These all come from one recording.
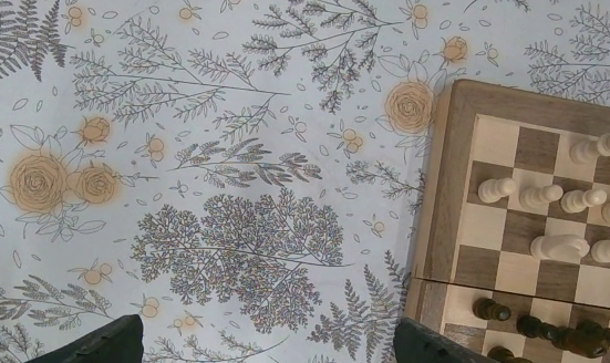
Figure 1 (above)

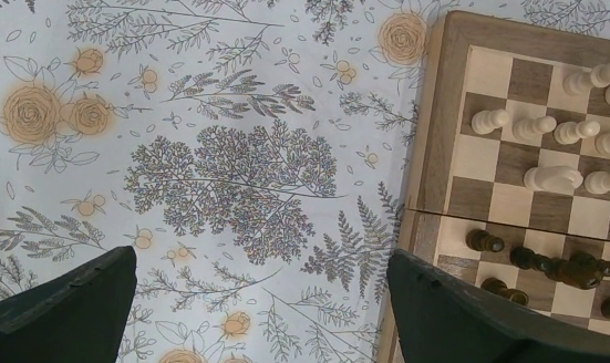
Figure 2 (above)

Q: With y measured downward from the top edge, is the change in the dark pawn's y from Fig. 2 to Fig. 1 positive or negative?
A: positive
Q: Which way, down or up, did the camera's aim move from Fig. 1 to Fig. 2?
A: down
